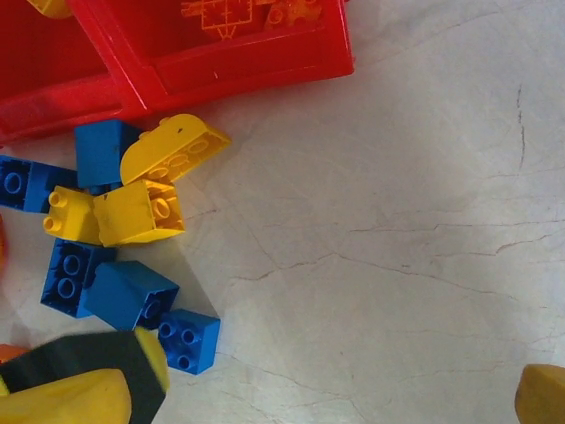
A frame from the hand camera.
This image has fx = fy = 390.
**Question:** If the photo were rotated 180 degrees, would the blue brick located at 187,334 be to the left or right of the yellow brick located at 70,220?
**Answer:** left

**Question:** Suppose the robot is aiming for the yellow brick located at 70,220 but is positioned above the yellow lego located at 170,150 by mistake. To fix this, should it move left or right?
**Answer:** left

**Question:** Would tapping the yellow lego located at 170,150 from the right move it closer to the middle of the image?
**Answer:** no

**Question:** Which side of the blue brick located at 187,334 do I put my fingers on to slide it closer to the gripper, right or left, in the camera view?
**Answer:** left

